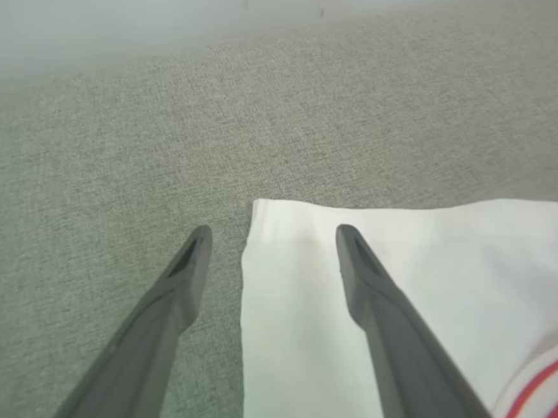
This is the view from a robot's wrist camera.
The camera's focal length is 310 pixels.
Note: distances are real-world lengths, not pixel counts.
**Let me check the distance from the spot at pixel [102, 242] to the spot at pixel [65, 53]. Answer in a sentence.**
The actual distance between the spot at pixel [102, 242] and the spot at pixel [65, 53] is close to 10 inches.

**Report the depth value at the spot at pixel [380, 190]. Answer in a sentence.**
The camera sees the spot at pixel [380, 190] at a depth of 6 inches.

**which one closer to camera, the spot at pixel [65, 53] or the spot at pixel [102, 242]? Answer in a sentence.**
For the spot at pixel [65, 53] versus the spot at pixel [102, 242], closer to the camera is the spot at pixel [102, 242].

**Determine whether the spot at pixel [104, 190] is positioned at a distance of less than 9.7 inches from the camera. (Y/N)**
Y

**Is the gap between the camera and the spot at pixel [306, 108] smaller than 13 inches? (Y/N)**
Y

